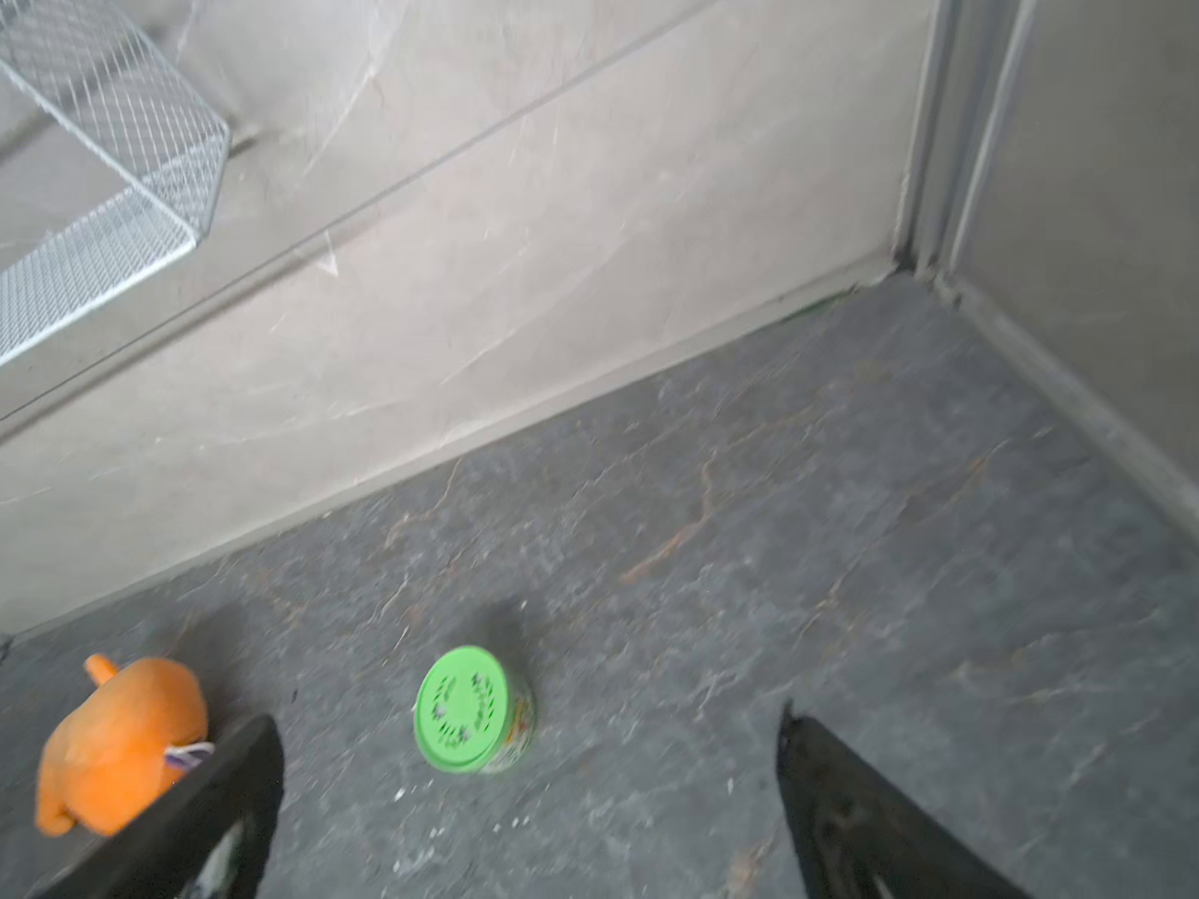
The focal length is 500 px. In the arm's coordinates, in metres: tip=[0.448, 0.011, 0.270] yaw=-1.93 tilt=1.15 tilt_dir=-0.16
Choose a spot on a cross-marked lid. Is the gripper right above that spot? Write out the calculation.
Cross-marked lid: pixel (464, 688)
Where the gripper would land: (717, 820)
Error right in the image ≈ -0.143 m
Error up in the image ≈ 0.066 m
Image right, in the arm's axes = (cos(yaw), sin(yaw)) = (cos(-1.93), sin(-1.93)) = (-0.352, -0.936)
Image up, in the arm's axes = (-sin(yaw), cos(yaw)) = (0.936, -0.352)
Move = error right × image right + error up × image up = -0.143 × (-0.352, -0.936) + 0.066 × (0.936, -0.352) = (0.112, 0.111) m
Target = tip + move = (0.448, 0.011) + (0.112, 0.111) = (0.560, 0.122) m
Length of the move = √(0.112² + 0.111²) = 0.158 m
Lined up (within 0.02 m)? 0.158 ≥ 0.02, so no
